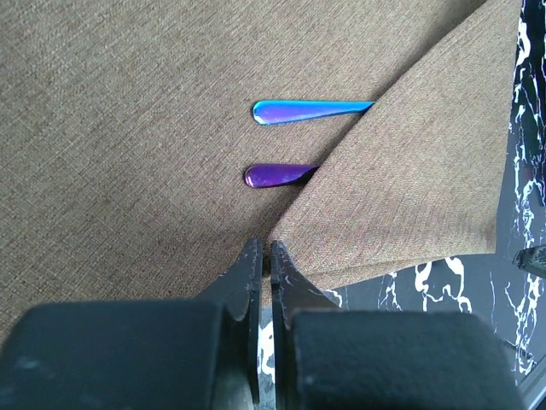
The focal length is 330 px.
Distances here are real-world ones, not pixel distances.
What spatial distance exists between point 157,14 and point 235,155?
6.4 centimetres

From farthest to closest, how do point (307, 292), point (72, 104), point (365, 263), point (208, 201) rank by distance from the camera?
point (365, 263) > point (208, 201) > point (72, 104) > point (307, 292)

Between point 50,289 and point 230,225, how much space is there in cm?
7.5

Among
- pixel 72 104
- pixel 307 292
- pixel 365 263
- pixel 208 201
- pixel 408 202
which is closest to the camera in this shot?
pixel 307 292

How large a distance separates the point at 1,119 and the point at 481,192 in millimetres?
283

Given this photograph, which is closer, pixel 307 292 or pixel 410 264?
pixel 307 292

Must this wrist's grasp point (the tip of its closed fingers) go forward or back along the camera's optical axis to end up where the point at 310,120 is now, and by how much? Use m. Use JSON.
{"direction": "forward", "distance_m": 0.027}

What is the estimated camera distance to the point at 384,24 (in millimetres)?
199

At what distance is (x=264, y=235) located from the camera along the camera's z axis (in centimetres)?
16.7

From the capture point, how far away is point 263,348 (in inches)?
6.81

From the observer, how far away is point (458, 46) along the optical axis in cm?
21.9

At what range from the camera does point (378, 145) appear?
19.4 centimetres

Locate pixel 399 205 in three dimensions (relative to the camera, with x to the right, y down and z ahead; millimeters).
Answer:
(77, -2, 204)

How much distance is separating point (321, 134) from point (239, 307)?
12.3cm

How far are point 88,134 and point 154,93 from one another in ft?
0.099

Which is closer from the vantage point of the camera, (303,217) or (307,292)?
(307,292)

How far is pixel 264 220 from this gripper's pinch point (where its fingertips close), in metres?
0.022

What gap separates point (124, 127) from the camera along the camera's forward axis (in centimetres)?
13.0

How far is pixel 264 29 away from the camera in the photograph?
15.7cm

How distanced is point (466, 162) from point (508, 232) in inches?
5.16

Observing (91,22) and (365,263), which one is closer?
(91,22)

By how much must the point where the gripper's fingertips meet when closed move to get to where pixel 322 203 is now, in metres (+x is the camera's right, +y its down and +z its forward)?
(0.026, -0.022, 0.021)

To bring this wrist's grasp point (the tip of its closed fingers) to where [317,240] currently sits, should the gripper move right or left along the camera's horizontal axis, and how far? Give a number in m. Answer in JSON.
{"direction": "right", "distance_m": 0.024}

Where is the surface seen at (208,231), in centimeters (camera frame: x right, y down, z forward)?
(-3.0, 1.0, 15.2)

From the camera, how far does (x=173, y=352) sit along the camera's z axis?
0.121ft

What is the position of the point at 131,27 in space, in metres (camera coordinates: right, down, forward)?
(-0.055, -0.070, 0.127)

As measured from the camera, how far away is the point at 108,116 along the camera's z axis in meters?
0.126
